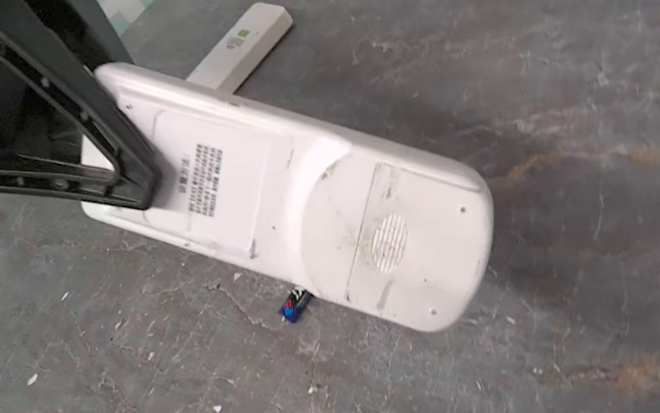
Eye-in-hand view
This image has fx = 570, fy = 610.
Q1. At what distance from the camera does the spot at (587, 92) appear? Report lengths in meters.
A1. 0.296 meters

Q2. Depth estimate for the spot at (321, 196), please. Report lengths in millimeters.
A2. 190 millimeters

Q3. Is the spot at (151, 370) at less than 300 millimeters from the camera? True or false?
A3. False

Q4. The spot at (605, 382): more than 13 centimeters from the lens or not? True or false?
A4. True

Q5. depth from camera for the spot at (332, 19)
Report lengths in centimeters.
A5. 47.8 centimeters

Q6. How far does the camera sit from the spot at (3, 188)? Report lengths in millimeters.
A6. 206 millimeters

